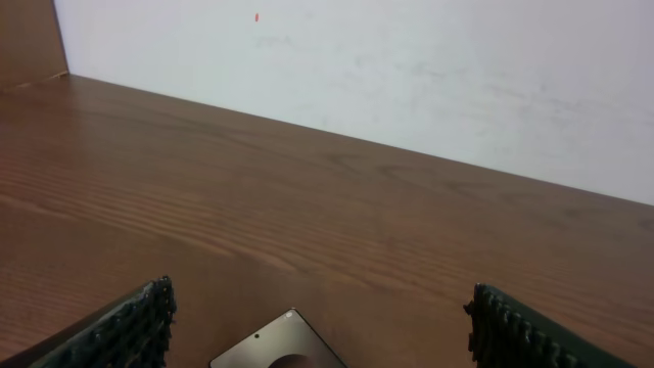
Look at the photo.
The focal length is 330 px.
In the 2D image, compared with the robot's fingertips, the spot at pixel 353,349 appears lower.
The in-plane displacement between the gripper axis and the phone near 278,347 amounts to 3.7 cm to the left and 14.1 cm down.
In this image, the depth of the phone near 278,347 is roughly 24.1 cm.
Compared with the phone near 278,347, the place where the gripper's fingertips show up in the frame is higher.
